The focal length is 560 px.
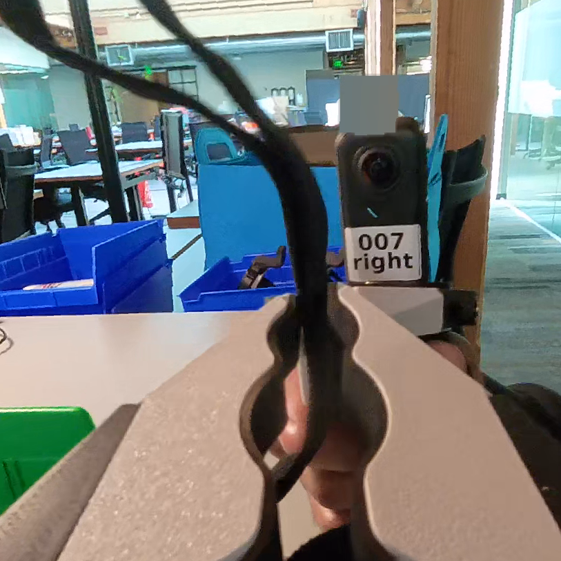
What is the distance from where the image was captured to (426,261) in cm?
29.3

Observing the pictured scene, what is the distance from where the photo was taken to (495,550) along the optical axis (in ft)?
0.209

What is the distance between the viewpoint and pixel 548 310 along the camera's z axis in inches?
116.74

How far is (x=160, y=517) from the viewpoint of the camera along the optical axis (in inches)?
2.85

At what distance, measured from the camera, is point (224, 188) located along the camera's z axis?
0.967 m

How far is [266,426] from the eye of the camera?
0.334ft

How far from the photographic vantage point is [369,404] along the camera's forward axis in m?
0.097

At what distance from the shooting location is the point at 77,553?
0.224 ft
